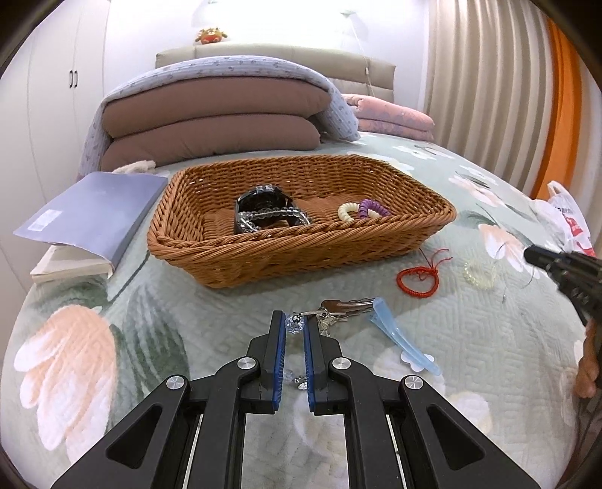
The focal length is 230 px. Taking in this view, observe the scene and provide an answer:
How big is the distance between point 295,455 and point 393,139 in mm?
1274

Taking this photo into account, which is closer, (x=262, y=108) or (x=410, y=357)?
(x=410, y=357)

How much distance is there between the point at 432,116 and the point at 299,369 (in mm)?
2479

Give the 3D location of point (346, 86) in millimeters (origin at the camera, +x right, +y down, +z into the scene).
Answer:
(394, -1337, 1428)

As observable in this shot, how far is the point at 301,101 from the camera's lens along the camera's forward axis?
53.7 centimetres

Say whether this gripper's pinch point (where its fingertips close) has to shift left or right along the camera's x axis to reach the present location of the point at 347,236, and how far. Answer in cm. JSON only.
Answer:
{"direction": "right", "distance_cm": 3.5}

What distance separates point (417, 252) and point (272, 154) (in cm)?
44.4

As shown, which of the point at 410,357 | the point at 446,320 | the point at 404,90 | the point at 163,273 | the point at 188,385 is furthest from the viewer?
the point at 404,90

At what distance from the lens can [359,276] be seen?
210mm

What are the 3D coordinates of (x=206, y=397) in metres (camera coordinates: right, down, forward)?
(-0.030, 0.046, 0.063)

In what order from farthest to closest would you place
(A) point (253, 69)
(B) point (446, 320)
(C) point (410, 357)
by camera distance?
1. (A) point (253, 69)
2. (B) point (446, 320)
3. (C) point (410, 357)

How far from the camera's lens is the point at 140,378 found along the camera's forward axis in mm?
118

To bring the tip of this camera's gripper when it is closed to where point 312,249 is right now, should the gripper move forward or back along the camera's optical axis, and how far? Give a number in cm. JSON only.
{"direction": "forward", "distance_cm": 4.6}

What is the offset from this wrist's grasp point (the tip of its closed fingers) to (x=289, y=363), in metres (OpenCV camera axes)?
(-0.005, 0.036, 0.012)

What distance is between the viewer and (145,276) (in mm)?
195

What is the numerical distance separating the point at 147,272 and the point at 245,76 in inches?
21.69

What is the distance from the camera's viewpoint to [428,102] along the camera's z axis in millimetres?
1646

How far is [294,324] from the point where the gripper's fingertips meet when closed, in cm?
1.0

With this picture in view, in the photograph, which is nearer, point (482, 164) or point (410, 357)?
point (410, 357)

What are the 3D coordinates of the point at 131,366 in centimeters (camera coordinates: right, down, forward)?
(-12.0, 7.9, 12.3)

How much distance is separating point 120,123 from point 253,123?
1.160ft

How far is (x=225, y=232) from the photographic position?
9.43 inches

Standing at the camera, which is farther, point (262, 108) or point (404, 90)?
point (404, 90)

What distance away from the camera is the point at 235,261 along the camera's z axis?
0.503 feet

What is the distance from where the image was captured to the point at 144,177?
0.349 meters

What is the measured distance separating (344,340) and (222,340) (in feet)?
0.290

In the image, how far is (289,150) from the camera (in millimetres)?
590
